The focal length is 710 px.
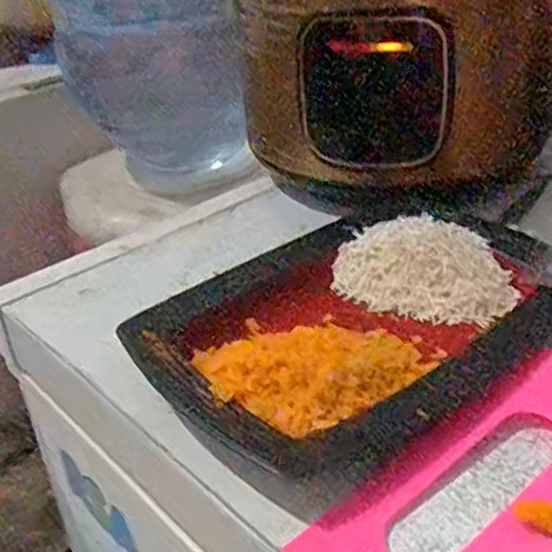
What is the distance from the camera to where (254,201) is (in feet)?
1.903

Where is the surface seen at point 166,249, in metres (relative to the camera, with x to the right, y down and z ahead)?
(-0.083, -0.020, 0.541)

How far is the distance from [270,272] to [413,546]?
202 mm

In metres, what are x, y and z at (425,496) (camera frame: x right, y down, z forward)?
(0.065, 0.096, 0.312)

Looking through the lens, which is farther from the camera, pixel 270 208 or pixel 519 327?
pixel 270 208

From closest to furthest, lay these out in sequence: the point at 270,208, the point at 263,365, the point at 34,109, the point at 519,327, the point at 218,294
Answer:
the point at 263,365 < the point at 519,327 < the point at 218,294 < the point at 270,208 < the point at 34,109

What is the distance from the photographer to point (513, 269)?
1.434 feet

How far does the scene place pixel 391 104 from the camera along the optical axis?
50.8 cm

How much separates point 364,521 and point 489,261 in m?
0.200

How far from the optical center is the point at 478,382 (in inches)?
14.09

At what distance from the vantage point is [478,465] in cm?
32.4

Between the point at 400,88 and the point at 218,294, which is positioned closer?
the point at 218,294

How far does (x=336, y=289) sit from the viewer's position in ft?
1.471

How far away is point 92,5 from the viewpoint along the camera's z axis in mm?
806

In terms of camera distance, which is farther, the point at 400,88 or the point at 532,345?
the point at 400,88

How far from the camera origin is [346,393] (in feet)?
1.111

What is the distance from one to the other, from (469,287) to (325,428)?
0.149 m

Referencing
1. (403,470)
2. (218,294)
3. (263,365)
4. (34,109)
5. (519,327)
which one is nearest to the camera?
(403,470)

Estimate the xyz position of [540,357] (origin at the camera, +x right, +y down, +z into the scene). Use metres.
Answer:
(0.139, 0.043, 0.369)

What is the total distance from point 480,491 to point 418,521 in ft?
0.110

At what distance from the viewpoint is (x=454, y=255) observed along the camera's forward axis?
43.6cm

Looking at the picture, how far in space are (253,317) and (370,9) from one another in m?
0.235

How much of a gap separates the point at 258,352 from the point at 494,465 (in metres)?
0.123
